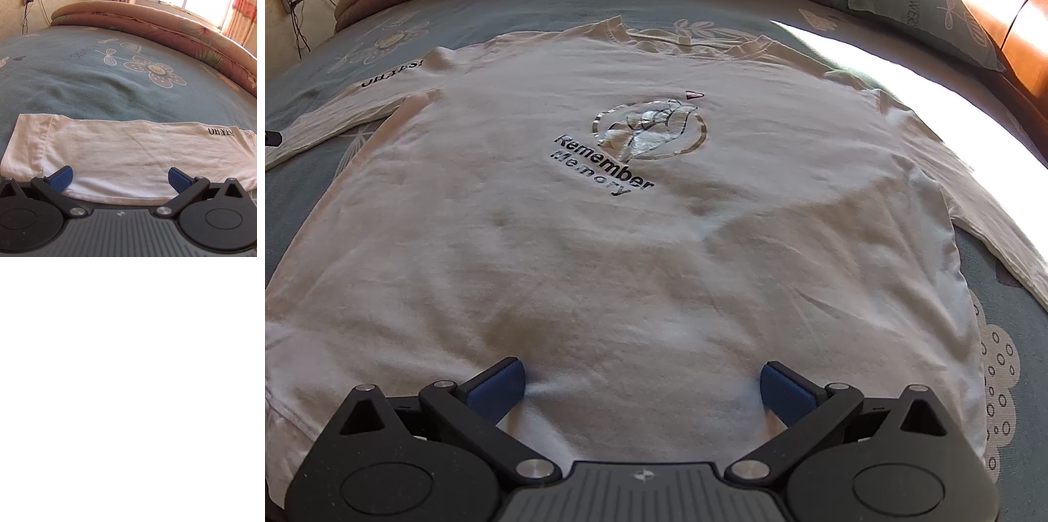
The distance from the camera to the surface at (203, 96) minus the distance to the surface at (136, 86) comes out to 2.7 inches.
The camera is separated from the surface at (237, 164) by 8.0 inches.
The z-distance from the camera to the surface at (7, 158) is 4.7 inches.
Looking through the camera, the surface at (46, 63) is about 11.2 inches away.
The rolled quilt at (181, 33) appears at a camera distance of 25.7 inches.
Measured in 3D, the distance from the surface at (58, 141) to the rolled quilt at (181, 33) is 32.5 inches.
A string stretched from the surface at (22, 145) to the surface at (203, 96) would measure 16.0 inches.
